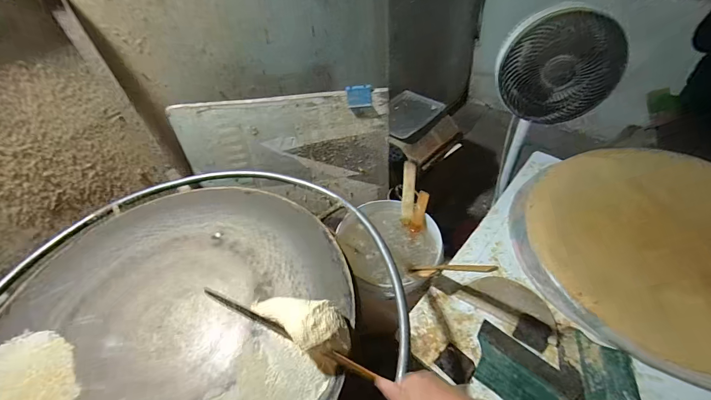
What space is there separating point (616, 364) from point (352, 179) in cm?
77.8

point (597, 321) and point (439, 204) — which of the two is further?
point (439, 204)

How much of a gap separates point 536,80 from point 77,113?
114.7cm

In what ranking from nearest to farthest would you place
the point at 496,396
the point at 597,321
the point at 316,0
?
1. the point at 496,396
2. the point at 597,321
3. the point at 316,0

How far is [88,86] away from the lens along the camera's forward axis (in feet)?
2.542

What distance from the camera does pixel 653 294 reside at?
2.485ft

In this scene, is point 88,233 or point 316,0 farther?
point 316,0

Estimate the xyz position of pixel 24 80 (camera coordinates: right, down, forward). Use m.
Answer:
(-0.679, -0.245, 0.689)

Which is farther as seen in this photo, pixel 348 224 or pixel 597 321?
pixel 348 224

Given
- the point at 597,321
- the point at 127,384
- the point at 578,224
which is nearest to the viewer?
the point at 127,384

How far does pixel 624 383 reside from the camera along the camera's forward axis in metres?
0.637

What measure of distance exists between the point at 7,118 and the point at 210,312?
60.6 centimetres

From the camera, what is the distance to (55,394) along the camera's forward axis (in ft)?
1.648

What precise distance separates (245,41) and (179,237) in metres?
0.664

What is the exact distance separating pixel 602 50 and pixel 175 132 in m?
1.136

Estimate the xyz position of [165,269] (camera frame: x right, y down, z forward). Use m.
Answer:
(-0.371, 0.135, 0.657)

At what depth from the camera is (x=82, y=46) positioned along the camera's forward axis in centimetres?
72.6

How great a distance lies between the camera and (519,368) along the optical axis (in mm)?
670

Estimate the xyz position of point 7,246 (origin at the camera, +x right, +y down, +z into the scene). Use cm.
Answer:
(-81.5, 10.8, 78.7)

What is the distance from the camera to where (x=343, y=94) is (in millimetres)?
916

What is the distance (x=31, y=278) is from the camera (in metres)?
0.669

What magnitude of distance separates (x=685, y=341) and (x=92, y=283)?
1.198m

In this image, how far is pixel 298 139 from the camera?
38.72 inches
